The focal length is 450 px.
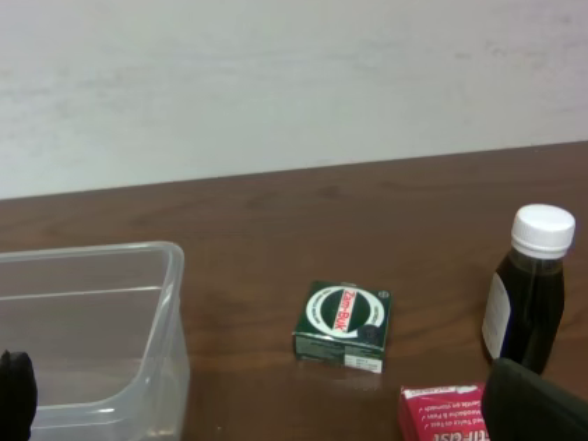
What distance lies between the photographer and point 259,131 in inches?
22.98

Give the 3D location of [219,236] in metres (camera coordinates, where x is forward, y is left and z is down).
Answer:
(0.476, 0.079, 0.017)

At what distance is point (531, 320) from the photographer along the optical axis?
0.906 ft

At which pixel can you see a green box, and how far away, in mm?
[342,324], 320 mm

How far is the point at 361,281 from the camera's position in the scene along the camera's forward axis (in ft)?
1.304

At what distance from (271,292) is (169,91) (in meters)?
0.300

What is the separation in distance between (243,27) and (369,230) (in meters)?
0.274

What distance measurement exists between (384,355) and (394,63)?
37.6cm

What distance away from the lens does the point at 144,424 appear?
204 mm

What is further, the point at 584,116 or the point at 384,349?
the point at 584,116

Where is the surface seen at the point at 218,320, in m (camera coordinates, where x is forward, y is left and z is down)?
(0.362, 0.061, 0.081)

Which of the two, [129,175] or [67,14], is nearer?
[67,14]

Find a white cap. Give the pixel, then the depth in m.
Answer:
(544, 230), 0.259 m

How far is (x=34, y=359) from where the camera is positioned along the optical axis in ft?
1.053

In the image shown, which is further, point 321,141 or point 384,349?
point 321,141

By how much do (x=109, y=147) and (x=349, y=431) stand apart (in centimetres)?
46.0

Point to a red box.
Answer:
(449, 431)

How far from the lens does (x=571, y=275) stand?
0.392 m

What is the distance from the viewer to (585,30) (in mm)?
572

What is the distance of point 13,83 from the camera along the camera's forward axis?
1.695 feet
